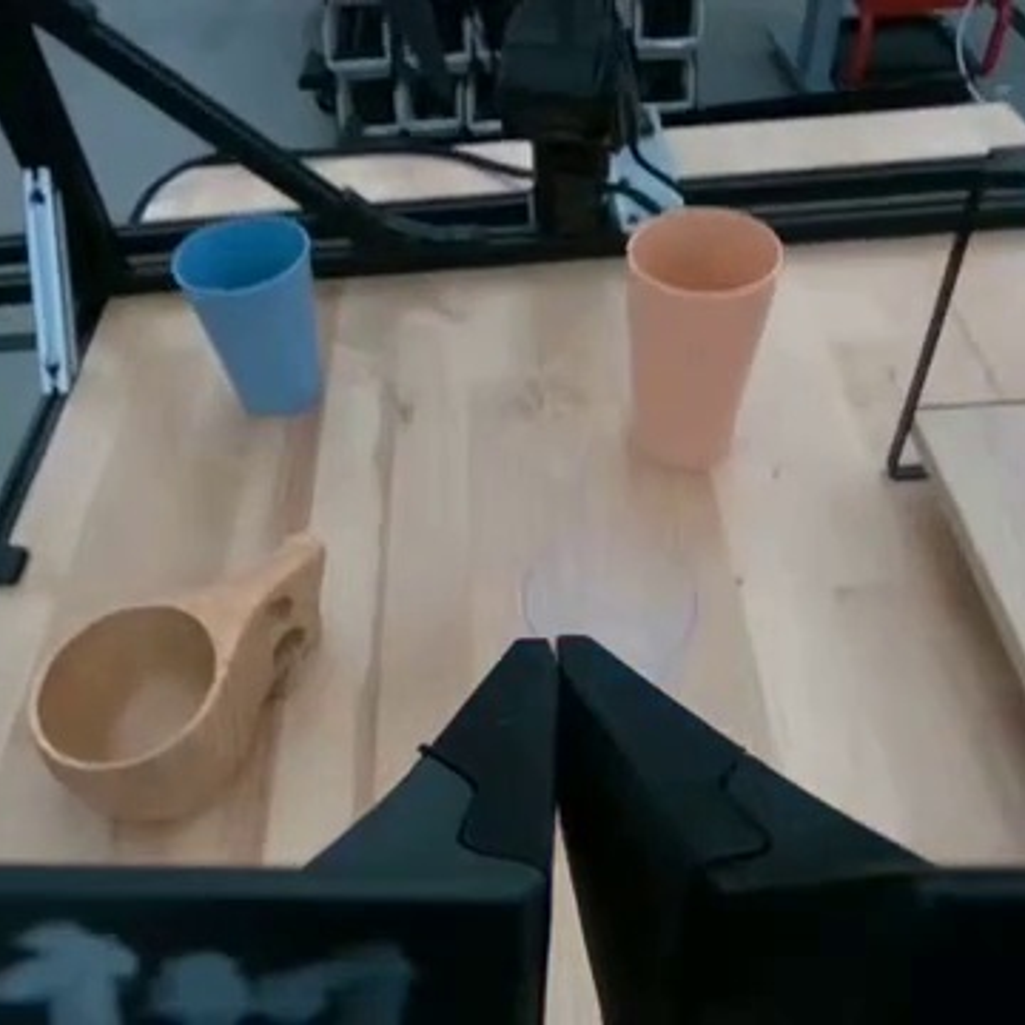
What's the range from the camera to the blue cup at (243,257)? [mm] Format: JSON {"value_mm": 565}
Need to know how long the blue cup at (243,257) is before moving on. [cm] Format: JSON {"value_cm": 12.0}
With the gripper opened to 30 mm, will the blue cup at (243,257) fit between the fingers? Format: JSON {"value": false}
